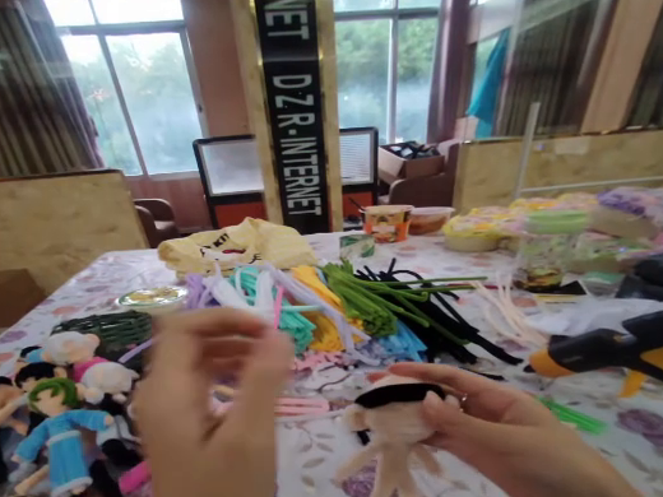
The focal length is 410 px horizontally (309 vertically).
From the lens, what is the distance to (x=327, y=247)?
112.5cm

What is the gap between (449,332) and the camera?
48.2 centimetres

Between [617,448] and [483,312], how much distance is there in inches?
12.36

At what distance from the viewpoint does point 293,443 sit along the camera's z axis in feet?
1.038

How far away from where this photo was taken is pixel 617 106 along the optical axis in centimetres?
281.7

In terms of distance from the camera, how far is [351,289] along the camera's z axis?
0.562 meters

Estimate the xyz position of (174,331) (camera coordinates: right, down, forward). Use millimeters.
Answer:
(-58, 40, 141)

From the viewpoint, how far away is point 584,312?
0.519 meters

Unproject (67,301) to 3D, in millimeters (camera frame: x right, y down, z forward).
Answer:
(-534, 137, 773)

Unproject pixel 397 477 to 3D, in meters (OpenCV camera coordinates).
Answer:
(0.043, 0.190, 0.222)

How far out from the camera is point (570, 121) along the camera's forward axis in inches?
122.39

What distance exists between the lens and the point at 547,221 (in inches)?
26.67

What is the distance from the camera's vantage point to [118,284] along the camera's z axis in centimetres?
87.6
